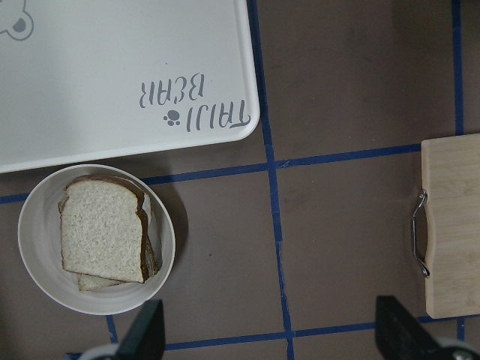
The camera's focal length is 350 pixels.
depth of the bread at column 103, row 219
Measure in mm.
around 412 mm
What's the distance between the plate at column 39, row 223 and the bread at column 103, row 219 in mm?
around 108 mm
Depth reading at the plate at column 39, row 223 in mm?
around 450 mm
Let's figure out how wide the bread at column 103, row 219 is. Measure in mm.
around 108 mm
